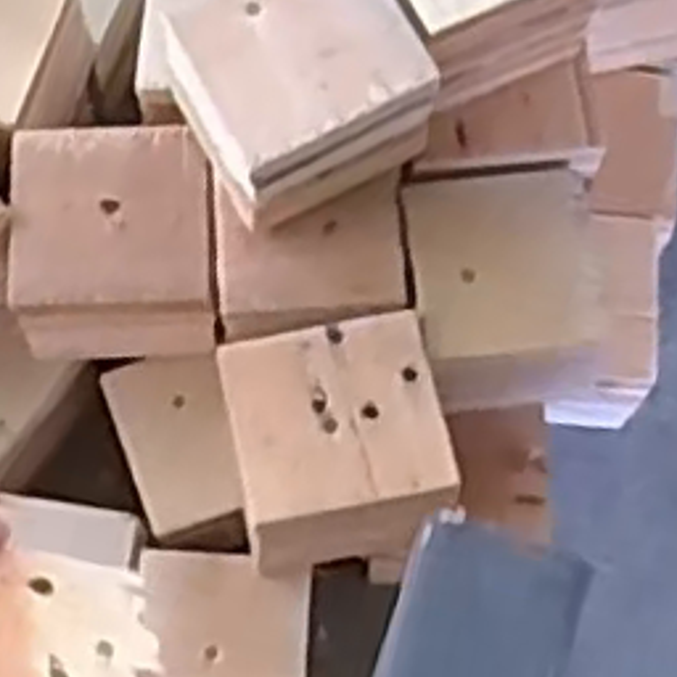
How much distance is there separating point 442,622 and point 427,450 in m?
0.339

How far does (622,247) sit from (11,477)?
1.100 ft

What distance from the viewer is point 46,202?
0.686 m

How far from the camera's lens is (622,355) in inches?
29.58

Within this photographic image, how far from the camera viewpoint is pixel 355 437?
644 mm

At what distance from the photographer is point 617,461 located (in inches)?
31.33

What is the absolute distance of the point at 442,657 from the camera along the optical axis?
297 millimetres

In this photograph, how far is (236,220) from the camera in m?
0.693

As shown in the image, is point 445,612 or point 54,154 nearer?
point 445,612

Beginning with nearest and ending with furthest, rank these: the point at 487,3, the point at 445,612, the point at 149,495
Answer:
1. the point at 445,612
2. the point at 487,3
3. the point at 149,495

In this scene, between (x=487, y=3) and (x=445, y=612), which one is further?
(x=487, y=3)

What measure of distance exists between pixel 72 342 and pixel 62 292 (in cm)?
6.8

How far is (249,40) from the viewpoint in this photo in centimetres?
63.6

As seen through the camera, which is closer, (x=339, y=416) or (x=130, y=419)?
(x=339, y=416)

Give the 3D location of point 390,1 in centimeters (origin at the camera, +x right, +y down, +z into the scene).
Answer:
(2.2, -14.5, 64.1)

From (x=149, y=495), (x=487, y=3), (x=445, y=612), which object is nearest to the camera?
(x=445, y=612)

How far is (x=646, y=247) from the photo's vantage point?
2.518 ft

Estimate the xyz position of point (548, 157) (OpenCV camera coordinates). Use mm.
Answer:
(100, -86, 709)

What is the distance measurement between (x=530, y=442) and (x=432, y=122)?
6.42 inches

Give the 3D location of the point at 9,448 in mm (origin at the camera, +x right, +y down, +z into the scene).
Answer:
(-164, 55, 727)

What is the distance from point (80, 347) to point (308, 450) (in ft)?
0.519

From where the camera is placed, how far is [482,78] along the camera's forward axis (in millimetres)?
689

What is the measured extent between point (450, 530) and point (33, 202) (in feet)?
1.386
